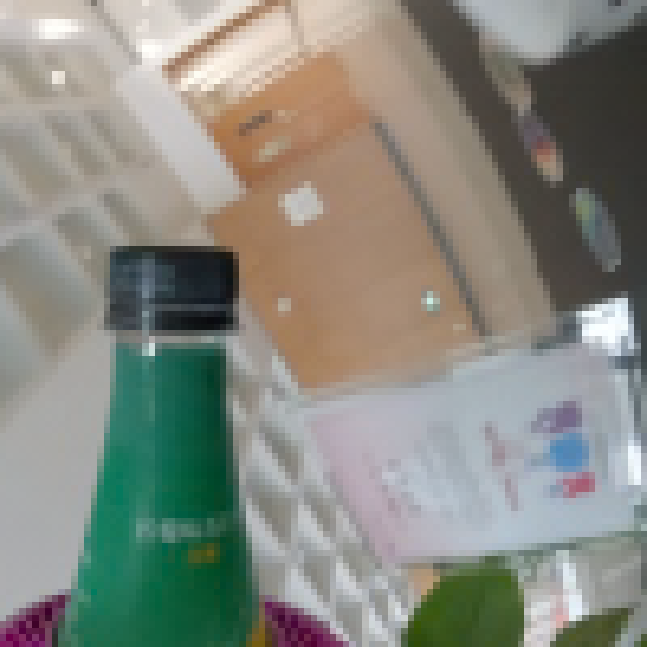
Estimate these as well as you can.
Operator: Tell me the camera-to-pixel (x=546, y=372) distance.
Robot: 0.42 m
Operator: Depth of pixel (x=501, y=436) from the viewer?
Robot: 0.46 m
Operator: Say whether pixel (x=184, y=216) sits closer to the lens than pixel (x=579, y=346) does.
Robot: no
